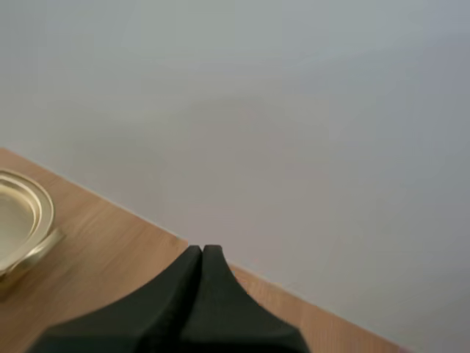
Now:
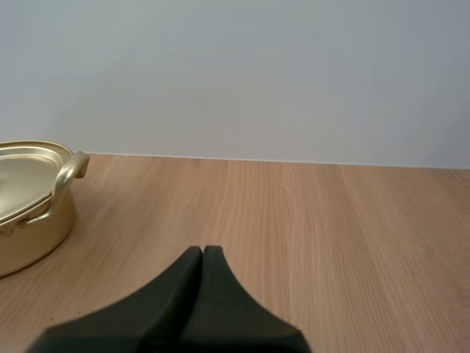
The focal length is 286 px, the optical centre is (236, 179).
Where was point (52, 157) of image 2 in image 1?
[33, 205]
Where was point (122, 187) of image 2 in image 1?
[92, 245]
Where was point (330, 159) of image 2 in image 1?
[297, 291]
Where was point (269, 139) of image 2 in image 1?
[250, 251]
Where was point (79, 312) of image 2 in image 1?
out of view
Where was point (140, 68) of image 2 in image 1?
[158, 144]
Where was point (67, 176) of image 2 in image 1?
[34, 260]
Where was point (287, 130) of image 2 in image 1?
[269, 251]
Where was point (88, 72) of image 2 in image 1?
[109, 124]
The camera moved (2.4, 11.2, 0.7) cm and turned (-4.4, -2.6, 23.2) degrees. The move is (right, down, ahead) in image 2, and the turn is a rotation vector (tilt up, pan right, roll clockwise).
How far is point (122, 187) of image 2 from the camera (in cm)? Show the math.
Match in image 1: (92, 245)
Lens distortion: small
With the camera's turn undone = (92, 245) rotated by (4.4, 2.6, -23.2) degrees = (142, 268)
Parallax in y = 268 - 187 = 81 px
Pixels from centre = 268 - 179 = 89 px
Depth = (focal length × move down - pixels from centre × move ahead) / parallax = (286 × 11.2 - 89 × 0.7) / 81 = (3203.2 - 62.3) / 81 = 3140.9 / 81 = 38.8 cm
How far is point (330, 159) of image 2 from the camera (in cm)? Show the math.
Match in image 1: (297, 291)
Lens distortion: small
With the camera's turn undone = (297, 291) rotated by (4.4, 2.6, -23.2) degrees = (344, 233)
Parallax in y = 233 - 159 = 74 px
Pixels from centre = 233 - 179 = 54 px
Depth = (focal length × move down - pixels from centre × move ahead) / parallax = (286 × 11.2 - 54 × 0.7) / 74 = (3203.2 - 37.8) / 74 = 3165.4 / 74 = 42.8 cm
